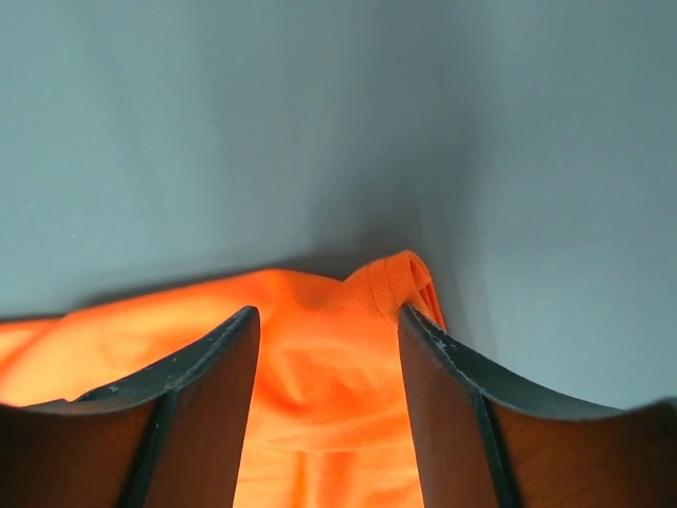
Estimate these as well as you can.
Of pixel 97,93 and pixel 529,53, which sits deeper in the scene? Pixel 97,93
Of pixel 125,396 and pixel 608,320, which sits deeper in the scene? Pixel 608,320
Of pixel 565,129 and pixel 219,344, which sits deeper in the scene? Pixel 565,129
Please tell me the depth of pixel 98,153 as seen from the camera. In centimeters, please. About 19.8 cm
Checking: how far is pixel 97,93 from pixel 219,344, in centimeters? About 14.8 cm
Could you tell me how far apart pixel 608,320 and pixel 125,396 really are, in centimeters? About 17.0 cm
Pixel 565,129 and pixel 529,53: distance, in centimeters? About 2.8 cm
